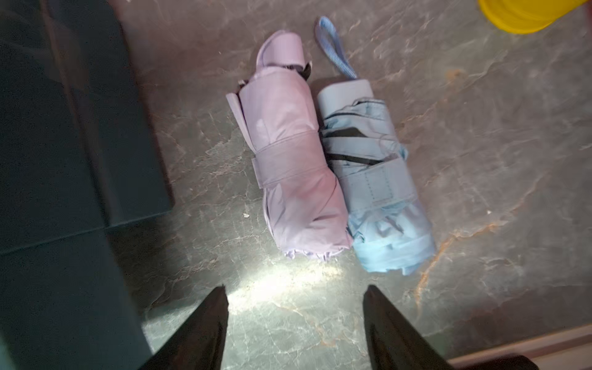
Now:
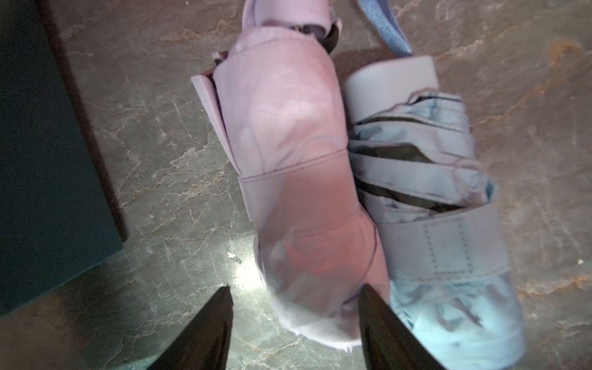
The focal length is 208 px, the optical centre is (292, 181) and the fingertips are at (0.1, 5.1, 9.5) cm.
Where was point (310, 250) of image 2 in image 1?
[296, 187]
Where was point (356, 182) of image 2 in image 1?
[324, 151]
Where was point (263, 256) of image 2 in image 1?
[268, 199]
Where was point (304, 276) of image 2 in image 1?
[294, 202]
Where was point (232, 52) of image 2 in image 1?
[251, 79]
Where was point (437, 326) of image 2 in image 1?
[377, 236]
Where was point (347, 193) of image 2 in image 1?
[318, 153]
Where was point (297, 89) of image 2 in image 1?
[287, 98]
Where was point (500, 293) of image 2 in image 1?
[413, 213]
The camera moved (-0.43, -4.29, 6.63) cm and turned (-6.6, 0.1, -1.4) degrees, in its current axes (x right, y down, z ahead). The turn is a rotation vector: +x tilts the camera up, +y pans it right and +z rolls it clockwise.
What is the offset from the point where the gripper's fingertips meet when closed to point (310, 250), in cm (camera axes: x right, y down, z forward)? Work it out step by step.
In image 1: (296, 187)
Lens distortion: small
Corrected for the turn = (296, 187) rotated by (6.6, -0.1, 1.4) degrees = (296, 163)
Disparity in y = 163 − 250 = -87 px
Pixels from centre = 163 − 181 = -18 px
Depth = (focal length × move down − pixels from centre × move ahead) / disparity = (208 × (-4.29) − (-18) × 6.63) / (-87) = (-892.32 − (-119.34)) / (-87) = -772.98 / (-87) = 8.9 cm
Right of the camera ≈ 0.8 cm
Down from the camera ≈ 2.8 cm
From the fingertips = (right, down, depth) − fingertips = (0.8, 2.8, 8.9) − (0.1, 5.1, 9.5) = (0.7, -2.3, -0.6) cm
Between the fingers? no
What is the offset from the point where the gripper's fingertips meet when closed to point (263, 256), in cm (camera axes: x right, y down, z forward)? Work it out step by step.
In image 1: (268, 199)
Lens distortion: small
Corrected for the turn = (268, 199) rotated by (6.6, -0.1, 1.4) degrees = (268, 174)
Disparity in y = 174 − 256 = -82 px
Pixels from centre = 174 − 181 = -7 px
Depth = (focal length × move down − pixels from centre × move ahead) / disparity = (208 × (-4.29) − (-7) × 6.63) / (-82) = (-892.32 − (-46.41)) / (-82) = -845.91 / (-82) = 10.3 cm
Right of the camera ≈ -1.4 cm
Down from the camera ≈ 3.5 cm
From the fingertips = (right, down, depth) − fingertips = (-1.4, 3.5, 10.3) − (0.1, 5.1, 9.5) = (-1.5, -1.6, 0.8) cm
Between the fingers? maybe
